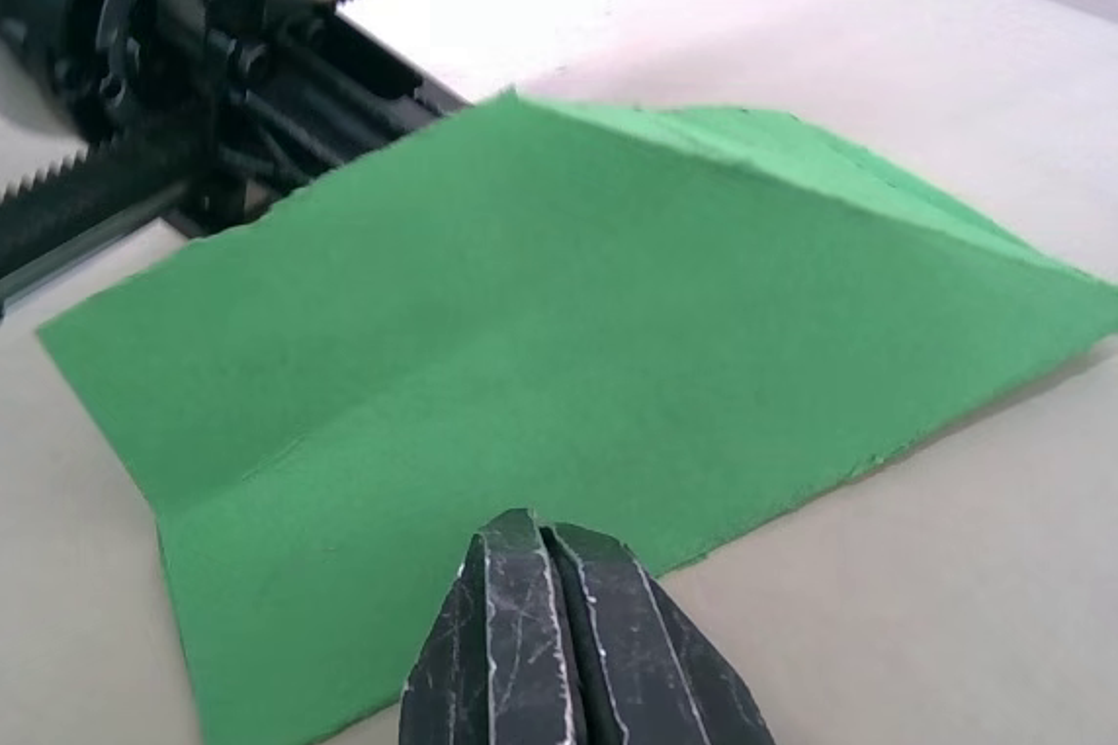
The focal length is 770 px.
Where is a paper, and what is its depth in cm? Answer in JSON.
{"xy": [645, 327], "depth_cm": 11.9}
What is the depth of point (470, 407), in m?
0.121
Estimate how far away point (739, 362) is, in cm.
11.5
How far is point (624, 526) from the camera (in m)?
0.106
